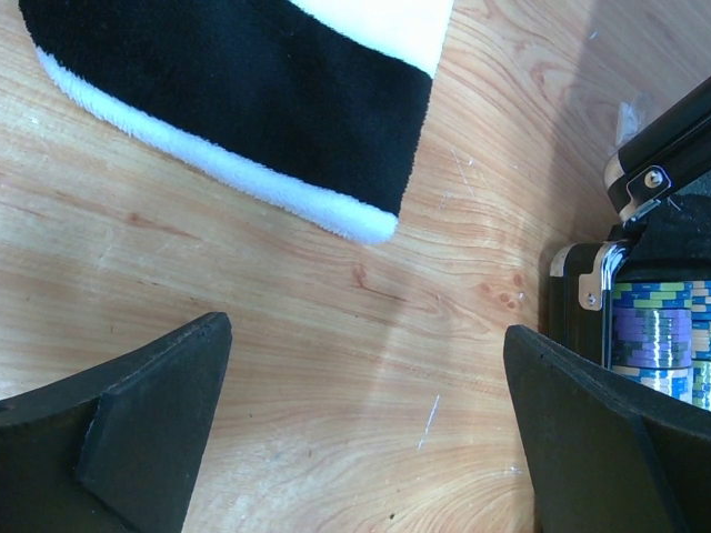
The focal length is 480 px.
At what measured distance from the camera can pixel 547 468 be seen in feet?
0.361

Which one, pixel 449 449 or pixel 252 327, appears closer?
pixel 252 327

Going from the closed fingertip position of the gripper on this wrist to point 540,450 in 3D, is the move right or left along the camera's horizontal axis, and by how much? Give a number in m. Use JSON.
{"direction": "right", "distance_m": 0.042}

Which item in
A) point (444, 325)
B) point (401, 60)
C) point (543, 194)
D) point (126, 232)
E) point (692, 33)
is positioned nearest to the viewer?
point (126, 232)

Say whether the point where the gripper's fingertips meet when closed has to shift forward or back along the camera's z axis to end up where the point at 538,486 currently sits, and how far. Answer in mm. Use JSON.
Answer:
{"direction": "back", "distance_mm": 33}

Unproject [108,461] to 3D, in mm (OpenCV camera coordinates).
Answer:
(-43, 34, 83)

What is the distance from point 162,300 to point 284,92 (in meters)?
0.075

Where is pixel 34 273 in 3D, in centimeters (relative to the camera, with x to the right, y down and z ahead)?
(-8.7, 0.2, 13.1)

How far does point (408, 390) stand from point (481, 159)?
0.100m

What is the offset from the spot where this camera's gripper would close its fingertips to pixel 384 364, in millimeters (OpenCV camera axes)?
(8, 17, 31)

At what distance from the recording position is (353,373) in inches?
6.87

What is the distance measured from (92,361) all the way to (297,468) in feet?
0.245

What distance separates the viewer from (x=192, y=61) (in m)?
0.135

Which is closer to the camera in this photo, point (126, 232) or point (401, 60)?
point (126, 232)

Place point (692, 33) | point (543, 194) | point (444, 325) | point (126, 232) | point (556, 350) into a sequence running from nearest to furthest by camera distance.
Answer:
point (556, 350)
point (126, 232)
point (444, 325)
point (543, 194)
point (692, 33)

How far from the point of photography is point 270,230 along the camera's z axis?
160 mm

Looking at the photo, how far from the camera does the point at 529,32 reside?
0.212 meters

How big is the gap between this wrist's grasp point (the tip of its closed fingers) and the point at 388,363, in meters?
0.037

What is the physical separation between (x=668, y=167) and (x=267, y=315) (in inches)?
5.74

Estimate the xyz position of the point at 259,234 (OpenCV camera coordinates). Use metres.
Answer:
(-0.032, -0.010, 0.159)

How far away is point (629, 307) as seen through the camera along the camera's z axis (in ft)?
0.619

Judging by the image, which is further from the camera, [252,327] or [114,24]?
[252,327]

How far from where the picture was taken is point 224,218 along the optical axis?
0.154 metres

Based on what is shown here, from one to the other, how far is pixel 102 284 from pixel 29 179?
0.034 meters

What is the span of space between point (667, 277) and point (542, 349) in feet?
0.368

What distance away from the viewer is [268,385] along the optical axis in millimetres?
160

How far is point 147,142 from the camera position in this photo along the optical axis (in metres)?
0.143
